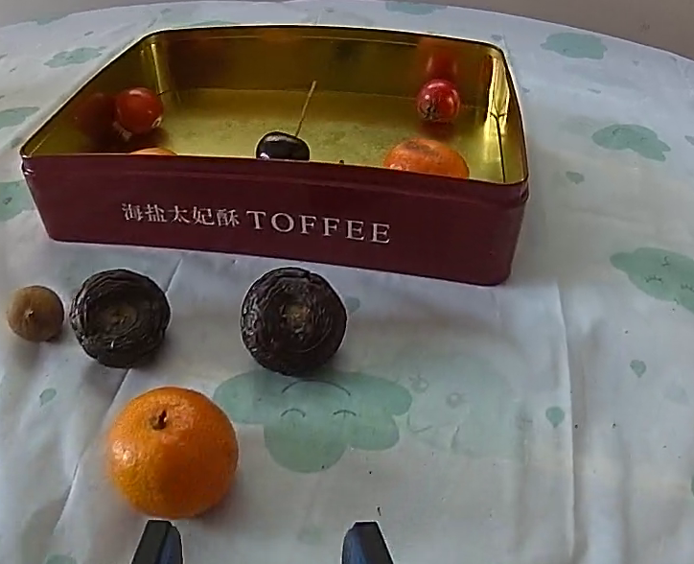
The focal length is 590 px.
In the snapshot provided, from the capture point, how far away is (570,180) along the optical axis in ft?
1.063

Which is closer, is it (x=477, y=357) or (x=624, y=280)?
(x=477, y=357)

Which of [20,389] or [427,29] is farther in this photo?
[427,29]

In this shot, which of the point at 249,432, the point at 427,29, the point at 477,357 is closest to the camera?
the point at 249,432

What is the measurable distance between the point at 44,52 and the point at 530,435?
0.567 meters

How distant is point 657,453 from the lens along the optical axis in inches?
7.62

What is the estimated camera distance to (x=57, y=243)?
0.278 m

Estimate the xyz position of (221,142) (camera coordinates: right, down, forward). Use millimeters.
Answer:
(-73, -86, 346)

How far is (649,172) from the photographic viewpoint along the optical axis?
0.341m

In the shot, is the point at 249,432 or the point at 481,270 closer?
the point at 249,432

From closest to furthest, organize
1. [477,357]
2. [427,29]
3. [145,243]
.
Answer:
[477,357] → [145,243] → [427,29]

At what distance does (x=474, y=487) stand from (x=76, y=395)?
0.150 m

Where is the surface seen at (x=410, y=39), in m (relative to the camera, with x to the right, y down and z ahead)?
(0.044, -0.157, 0.358)

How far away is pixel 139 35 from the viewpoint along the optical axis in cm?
51.8

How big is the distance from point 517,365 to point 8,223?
27.3cm

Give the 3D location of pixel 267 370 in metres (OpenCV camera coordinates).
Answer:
(-0.030, 0.033, 0.218)

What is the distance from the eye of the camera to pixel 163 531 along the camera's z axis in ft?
0.334

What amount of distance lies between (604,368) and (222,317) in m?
0.158

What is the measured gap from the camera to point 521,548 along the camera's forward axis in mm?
167

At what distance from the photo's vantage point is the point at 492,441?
19.7 cm

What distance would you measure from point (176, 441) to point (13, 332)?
0.401 ft

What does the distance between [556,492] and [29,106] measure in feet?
1.471

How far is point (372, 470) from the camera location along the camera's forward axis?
7.39 inches
